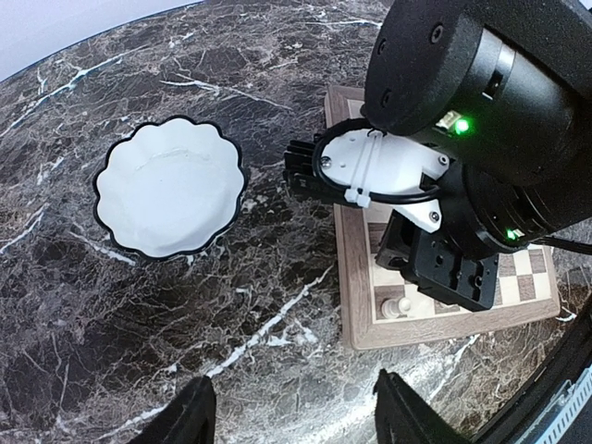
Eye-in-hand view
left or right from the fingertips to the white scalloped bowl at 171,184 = left
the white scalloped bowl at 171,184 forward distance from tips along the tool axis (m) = 0.222
